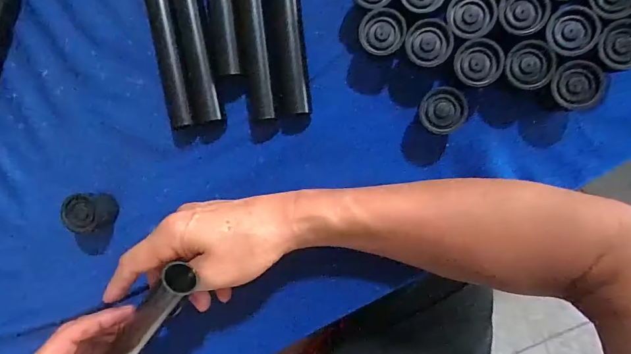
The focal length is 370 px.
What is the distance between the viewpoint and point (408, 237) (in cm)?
26.6

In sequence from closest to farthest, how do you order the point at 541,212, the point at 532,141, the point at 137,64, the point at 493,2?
the point at 541,212, the point at 493,2, the point at 532,141, the point at 137,64

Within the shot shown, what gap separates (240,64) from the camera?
0.312m

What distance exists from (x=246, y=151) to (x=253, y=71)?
7.1 centimetres

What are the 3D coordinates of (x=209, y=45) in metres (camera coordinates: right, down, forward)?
(-0.091, -0.113, 0.314)

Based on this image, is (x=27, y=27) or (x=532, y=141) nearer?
(x=532, y=141)

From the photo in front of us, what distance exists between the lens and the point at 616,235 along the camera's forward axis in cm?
22.7

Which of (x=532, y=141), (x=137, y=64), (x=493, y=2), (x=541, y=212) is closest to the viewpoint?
(x=541, y=212)

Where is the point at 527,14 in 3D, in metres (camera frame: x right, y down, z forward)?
(0.154, -0.118, 0.266)

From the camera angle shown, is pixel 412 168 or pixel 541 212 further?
pixel 412 168

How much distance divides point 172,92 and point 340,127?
149 mm

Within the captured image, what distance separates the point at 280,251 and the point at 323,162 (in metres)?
0.094

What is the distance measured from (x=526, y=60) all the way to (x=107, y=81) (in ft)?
1.176

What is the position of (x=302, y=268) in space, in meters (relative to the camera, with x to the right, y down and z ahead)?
(-0.012, 0.084, 0.339)

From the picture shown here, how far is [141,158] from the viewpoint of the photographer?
0.344m

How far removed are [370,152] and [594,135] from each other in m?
0.172

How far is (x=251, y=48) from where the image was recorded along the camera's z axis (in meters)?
0.310

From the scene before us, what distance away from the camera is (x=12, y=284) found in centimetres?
36.8

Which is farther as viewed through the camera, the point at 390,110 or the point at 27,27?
the point at 27,27

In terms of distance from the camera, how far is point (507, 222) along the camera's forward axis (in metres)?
0.251

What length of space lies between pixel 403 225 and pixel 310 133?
116mm

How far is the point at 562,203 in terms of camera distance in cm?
24.2

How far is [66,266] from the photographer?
0.360 meters
